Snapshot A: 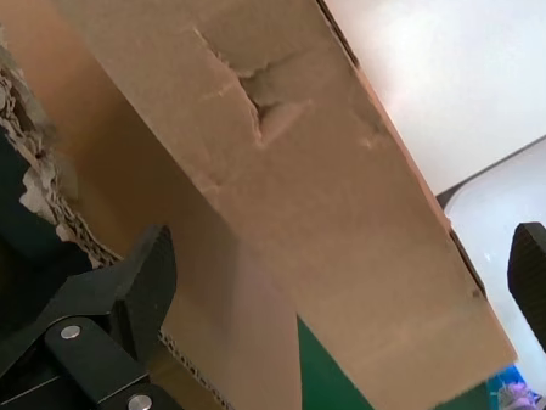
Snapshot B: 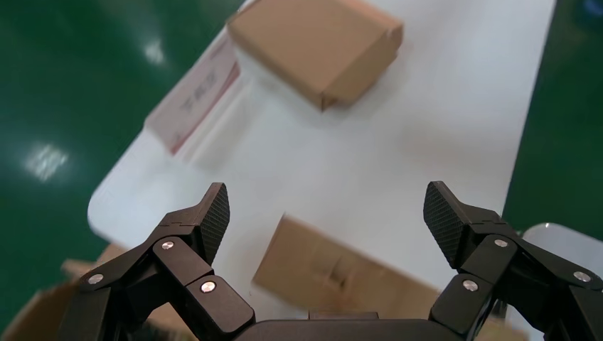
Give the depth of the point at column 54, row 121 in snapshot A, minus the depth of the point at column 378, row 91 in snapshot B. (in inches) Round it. -13 in
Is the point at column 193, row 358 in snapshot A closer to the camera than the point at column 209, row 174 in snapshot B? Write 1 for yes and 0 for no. 1
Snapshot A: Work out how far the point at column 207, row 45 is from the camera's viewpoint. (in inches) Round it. about 5 in
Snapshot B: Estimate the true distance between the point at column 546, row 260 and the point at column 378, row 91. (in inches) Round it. about 18 in
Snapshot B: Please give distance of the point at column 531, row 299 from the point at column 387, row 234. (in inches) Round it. about 14 in
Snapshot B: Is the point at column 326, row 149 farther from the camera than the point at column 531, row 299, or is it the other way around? the point at column 326, row 149
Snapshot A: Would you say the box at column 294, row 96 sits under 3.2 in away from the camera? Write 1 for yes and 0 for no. 0
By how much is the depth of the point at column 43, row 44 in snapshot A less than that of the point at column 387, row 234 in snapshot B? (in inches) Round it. 9 in
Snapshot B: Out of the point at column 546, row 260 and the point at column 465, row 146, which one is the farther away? the point at column 465, row 146
